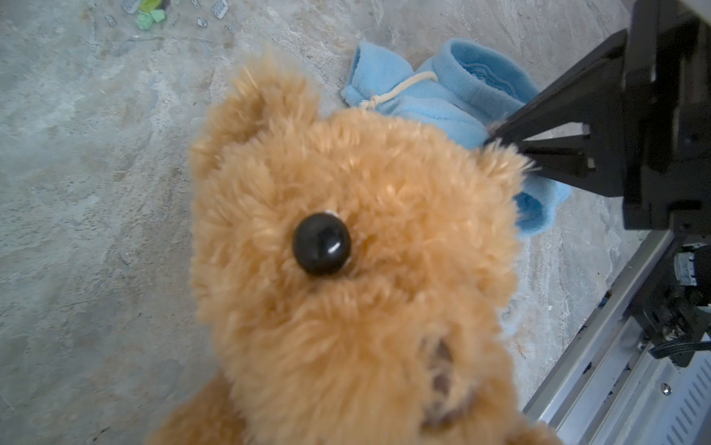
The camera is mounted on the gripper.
**Question:** Check whether the distance from the camera to point column 592, row 44 is below 30 inches.
**Answer:** Yep.

**Question:** I'd like the distance from the camera to point column 302, row 184.
**Answer:** Approximately 2.7 inches.

**Question:** For this image, determine the depth of point column 323, row 201.
**Answer:** Approximately 2.6 inches.

**Question:** Which has the larger depth value, point column 156, row 177 or point column 450, row 240?
**Answer:** Point column 156, row 177.

**Question:** Are the camera and point column 272, row 112 separated by more than 6.3 inches?
**Answer:** Nope.

